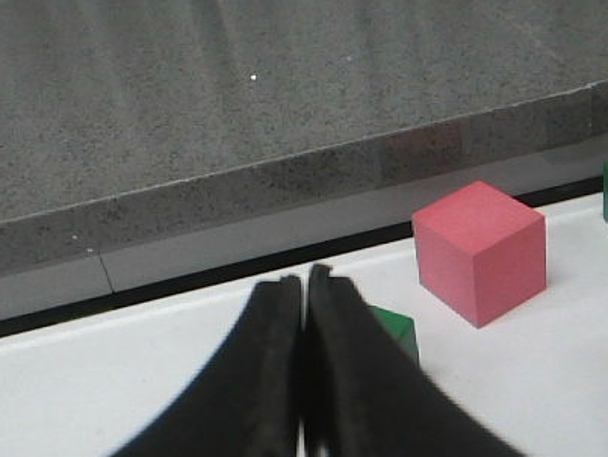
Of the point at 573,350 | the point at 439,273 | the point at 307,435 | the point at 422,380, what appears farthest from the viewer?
the point at 439,273

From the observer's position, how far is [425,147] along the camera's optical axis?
1.745 feet

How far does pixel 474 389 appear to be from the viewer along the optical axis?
44.9 cm

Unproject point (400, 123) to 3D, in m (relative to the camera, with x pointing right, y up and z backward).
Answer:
(0.069, 0.076, -0.530)

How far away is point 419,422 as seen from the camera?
0.246ft

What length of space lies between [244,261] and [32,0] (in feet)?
2.258

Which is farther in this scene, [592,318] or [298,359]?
[592,318]

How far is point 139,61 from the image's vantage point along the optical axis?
2.449 ft

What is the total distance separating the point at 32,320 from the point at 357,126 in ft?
0.947

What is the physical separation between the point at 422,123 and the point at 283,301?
0.433m

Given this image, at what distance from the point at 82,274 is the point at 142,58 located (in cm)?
28.5

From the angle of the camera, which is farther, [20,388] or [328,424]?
[20,388]

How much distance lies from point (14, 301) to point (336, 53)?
13.48 inches

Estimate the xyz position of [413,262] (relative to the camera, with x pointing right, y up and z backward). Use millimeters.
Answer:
(81, -25, -554)

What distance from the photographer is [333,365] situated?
0.089 m

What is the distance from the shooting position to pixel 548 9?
26.03 inches

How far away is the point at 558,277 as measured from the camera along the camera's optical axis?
1.680 feet

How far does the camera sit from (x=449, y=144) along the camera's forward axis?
1.749 feet

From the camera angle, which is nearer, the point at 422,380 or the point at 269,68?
the point at 422,380

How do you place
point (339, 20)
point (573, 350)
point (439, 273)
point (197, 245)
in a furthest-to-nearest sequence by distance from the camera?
point (339, 20) → point (197, 245) → point (439, 273) → point (573, 350)

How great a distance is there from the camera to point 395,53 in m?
0.642

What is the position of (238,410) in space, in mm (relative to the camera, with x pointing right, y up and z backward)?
(-7, -18, -77)

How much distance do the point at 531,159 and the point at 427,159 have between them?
0.266ft
